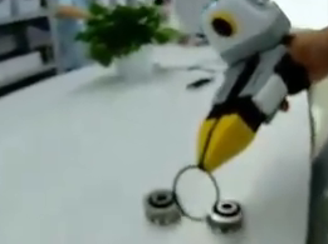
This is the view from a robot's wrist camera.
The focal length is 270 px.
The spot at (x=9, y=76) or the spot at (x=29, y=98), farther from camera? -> The spot at (x=9, y=76).
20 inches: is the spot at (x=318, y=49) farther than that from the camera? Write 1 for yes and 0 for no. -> 0
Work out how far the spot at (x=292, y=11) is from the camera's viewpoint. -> 179.0 inches.
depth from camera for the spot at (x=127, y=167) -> 15.4 inches.
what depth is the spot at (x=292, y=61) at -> 8.7 inches.
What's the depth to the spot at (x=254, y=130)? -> 8.1 inches.
